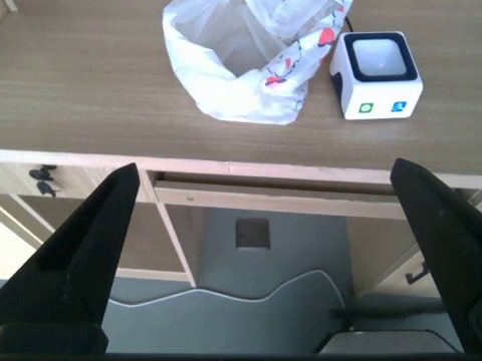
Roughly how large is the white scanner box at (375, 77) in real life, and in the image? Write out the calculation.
True size ≈ 12.0 cm
Edges: (374, 32), (377, 118)
Size in the image = √((377 - 374)² + (118 - 32)²) = 86 px
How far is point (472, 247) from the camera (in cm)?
8.6
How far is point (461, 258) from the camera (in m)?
0.09
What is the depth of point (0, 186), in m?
0.54
